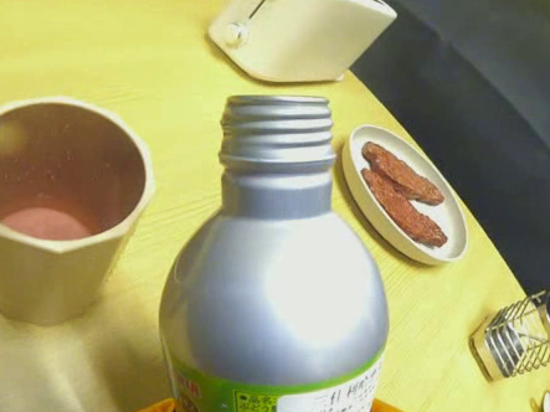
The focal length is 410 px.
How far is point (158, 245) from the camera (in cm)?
27.7
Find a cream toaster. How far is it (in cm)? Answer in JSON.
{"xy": [293, 19], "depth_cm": 36.0}
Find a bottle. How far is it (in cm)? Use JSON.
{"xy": [275, 317], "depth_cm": 8.4}
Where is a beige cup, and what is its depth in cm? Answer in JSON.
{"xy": [51, 211], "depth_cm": 22.3}
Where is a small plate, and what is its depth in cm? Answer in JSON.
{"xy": [448, 245], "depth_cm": 43.3}
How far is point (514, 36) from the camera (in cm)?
50.1
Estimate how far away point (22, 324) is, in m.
0.203
